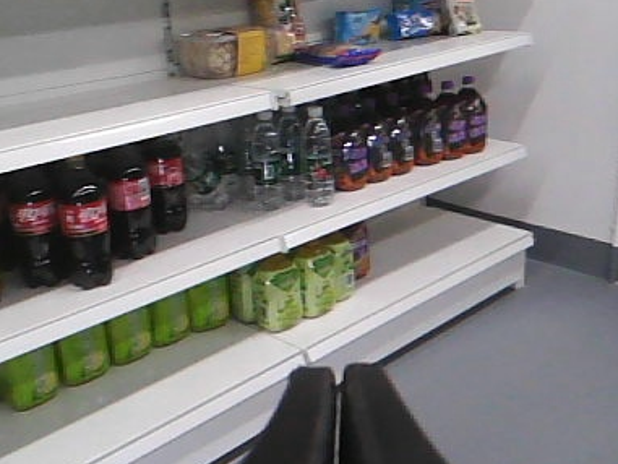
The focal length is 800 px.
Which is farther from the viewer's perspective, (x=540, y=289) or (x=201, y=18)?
(x=540, y=289)

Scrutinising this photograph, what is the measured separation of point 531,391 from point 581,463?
0.250 m

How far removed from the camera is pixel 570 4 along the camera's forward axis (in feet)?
7.074

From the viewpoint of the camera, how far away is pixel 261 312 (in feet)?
5.727

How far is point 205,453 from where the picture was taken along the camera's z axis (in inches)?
60.90

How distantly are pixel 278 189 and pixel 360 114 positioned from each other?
0.286 m

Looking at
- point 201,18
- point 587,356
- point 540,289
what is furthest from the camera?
point 540,289

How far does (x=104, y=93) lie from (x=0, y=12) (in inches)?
9.00

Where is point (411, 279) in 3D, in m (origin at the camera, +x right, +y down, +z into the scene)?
(0.250, 0.118, 1.964)

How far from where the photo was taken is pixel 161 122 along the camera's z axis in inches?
53.61

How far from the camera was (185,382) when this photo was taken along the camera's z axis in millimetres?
1595

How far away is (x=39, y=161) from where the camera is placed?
1.238 meters

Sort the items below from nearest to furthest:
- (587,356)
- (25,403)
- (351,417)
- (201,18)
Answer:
(351,417) → (25,403) → (201,18) → (587,356)

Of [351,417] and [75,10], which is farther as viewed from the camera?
[75,10]

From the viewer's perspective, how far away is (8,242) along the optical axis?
1.441 m

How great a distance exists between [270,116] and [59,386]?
70.4cm

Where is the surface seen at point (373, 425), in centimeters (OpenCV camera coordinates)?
(0.8, 2.3, 9.6)

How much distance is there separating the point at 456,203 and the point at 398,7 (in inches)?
29.03

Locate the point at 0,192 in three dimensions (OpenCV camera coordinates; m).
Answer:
(-0.537, -0.070, 1.425)

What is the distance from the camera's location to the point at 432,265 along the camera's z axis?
6.691 ft

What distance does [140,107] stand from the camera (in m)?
1.446

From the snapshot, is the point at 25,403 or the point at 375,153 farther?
the point at 375,153

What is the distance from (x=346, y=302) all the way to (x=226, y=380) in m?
0.391
